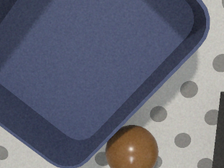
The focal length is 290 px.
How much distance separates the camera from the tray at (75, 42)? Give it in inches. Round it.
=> 9 in
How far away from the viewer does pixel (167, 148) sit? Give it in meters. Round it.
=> 0.25 m
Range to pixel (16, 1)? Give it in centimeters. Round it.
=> 23 cm
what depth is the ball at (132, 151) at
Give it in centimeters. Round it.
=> 21 cm
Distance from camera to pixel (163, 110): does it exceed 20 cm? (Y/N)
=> Y
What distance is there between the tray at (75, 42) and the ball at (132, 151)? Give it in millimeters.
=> 94 mm
